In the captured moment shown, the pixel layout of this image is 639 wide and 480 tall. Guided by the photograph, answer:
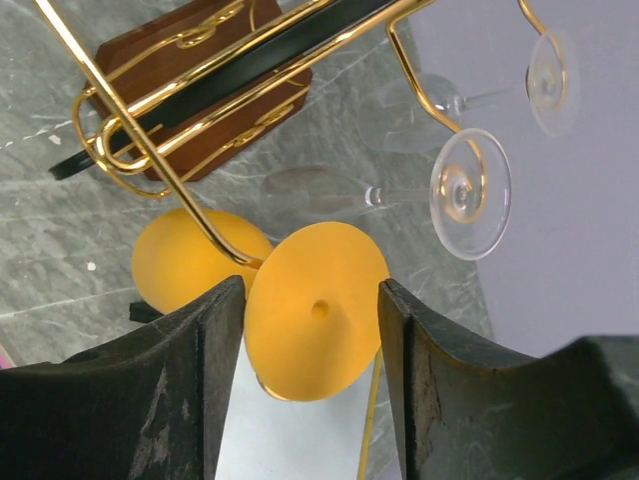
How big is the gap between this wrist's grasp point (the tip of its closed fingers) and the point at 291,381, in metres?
0.043

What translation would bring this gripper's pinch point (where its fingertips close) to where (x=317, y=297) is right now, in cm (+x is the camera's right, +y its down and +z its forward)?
(-0.1, 0.8, 1.0)

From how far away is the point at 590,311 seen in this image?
0.538 metres

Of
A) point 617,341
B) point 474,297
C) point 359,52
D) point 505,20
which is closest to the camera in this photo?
point 617,341

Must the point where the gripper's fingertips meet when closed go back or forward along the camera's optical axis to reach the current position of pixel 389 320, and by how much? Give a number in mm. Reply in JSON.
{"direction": "back", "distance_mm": 23}

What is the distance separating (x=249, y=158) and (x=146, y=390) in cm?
38.2

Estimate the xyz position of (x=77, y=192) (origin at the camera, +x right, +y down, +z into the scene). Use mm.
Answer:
(-218, -39, 340)

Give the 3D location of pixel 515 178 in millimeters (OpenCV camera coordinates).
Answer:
(256, -80, 530)

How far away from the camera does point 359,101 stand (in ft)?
1.639

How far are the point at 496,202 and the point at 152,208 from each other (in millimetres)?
304

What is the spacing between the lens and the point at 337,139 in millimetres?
487

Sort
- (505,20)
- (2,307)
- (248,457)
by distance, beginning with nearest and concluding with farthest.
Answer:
(2,307) < (248,457) < (505,20)

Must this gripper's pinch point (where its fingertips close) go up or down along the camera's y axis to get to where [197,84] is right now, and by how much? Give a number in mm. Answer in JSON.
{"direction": "up", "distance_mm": 70}

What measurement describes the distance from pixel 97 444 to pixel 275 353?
0.099 metres

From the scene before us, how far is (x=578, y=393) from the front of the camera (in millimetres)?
41

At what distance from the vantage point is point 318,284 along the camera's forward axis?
159mm

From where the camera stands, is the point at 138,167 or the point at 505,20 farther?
the point at 505,20

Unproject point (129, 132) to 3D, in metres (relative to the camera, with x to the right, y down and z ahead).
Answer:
(-0.060, -0.032, 0.119)

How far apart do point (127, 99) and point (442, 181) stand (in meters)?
0.285

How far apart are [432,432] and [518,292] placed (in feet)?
2.030

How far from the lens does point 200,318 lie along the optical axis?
0.321 feet

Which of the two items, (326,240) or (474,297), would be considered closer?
(326,240)

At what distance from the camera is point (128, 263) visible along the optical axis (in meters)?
0.369

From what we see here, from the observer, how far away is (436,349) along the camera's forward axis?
0.259ft

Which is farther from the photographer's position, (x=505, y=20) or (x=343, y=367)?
(x=505, y=20)

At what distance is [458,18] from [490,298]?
17.59 inches

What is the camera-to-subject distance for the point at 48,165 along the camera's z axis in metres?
0.326
